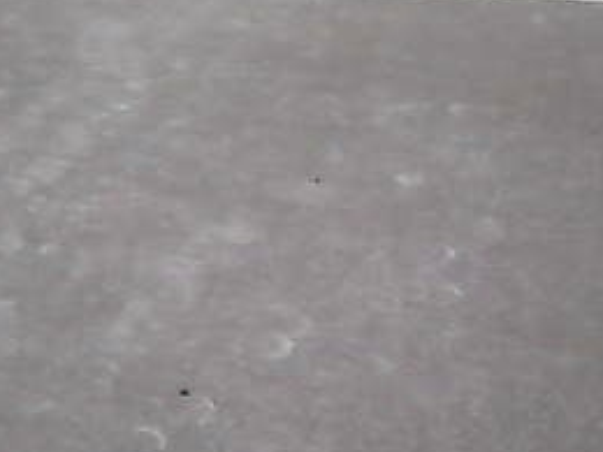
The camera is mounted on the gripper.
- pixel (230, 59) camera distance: 60 cm
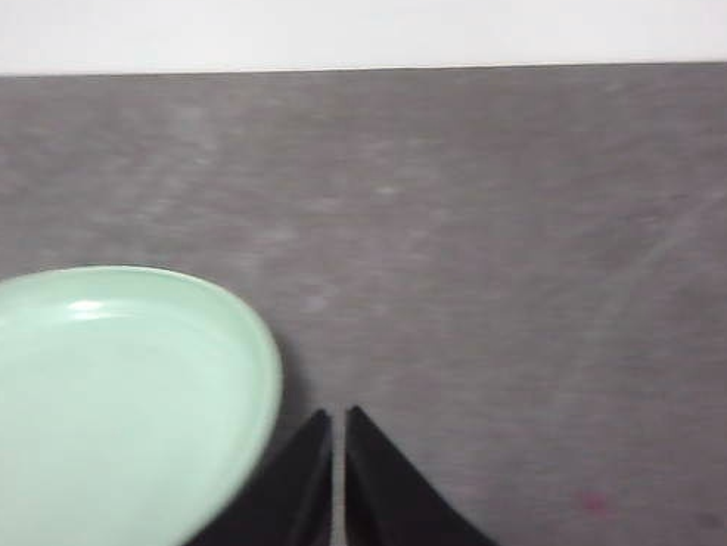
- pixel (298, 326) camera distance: 34 cm
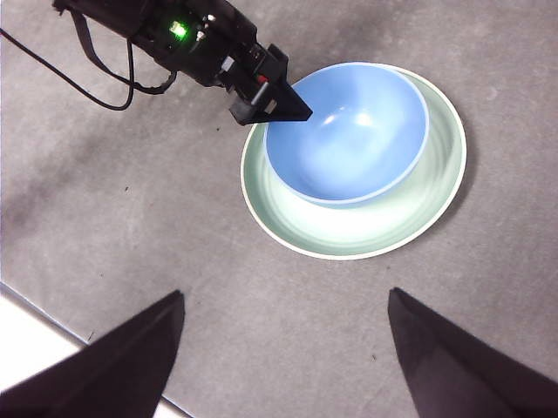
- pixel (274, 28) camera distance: 48 cm
